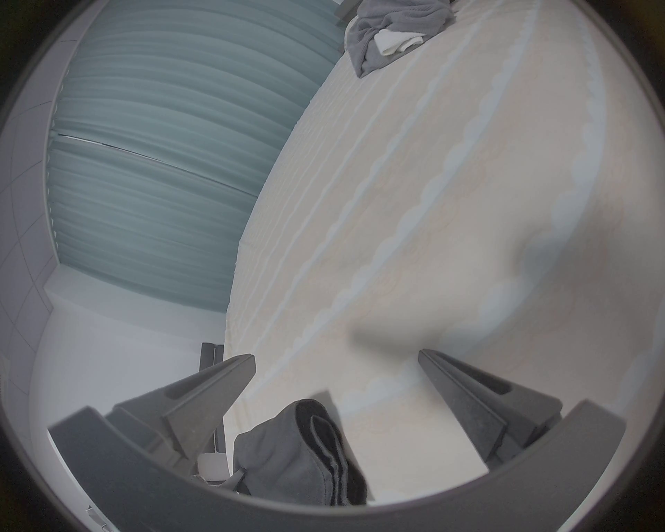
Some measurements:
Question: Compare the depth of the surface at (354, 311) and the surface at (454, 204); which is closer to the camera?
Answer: The surface at (454, 204).

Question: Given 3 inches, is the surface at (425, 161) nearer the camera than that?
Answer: no

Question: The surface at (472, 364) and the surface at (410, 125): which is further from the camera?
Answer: The surface at (410, 125) is farther.

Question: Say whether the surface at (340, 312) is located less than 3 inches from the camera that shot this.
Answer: no

